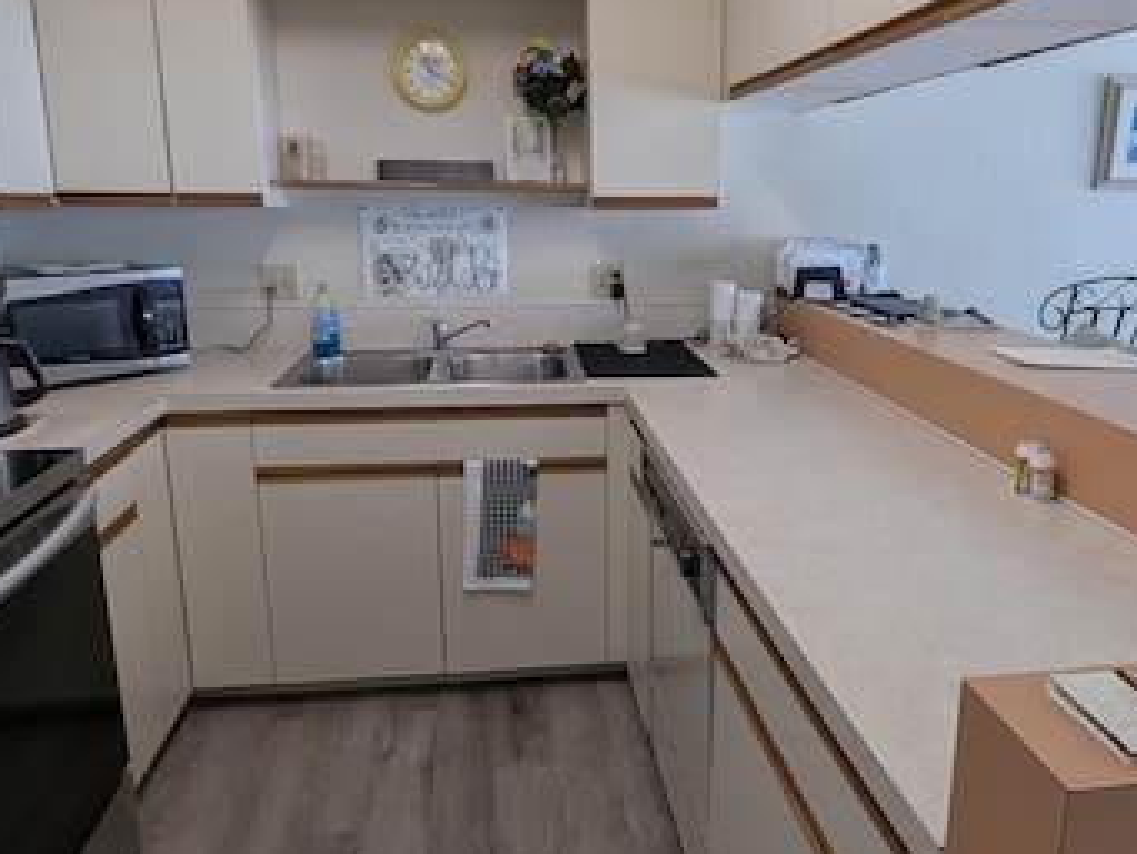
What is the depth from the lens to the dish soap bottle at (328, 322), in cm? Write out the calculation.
Opposite edges: (327, 284), (326, 362)
Actual size across the line of sight ~ 22.9 cm
Size in pixels = sqrt((327 - 326)**2 + (362 - 284)**2) = 78 px
Focal length ~ 890 px
Depth = focal length * actual size / size in pixels = 890 * 22.9 / 78 = 261.3 cm
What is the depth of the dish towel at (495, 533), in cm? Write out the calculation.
Opposite edges: (500, 458), (499, 592)
Actual size across the line of sight ~ 35.1 cm
Size in pixels = sqrt((500 - 499)**2 + (592 - 458)**2) = 134 px
Depth = focal length * actual size / size in pixels = 890 * 35.1 / 134 = 233.1 cm
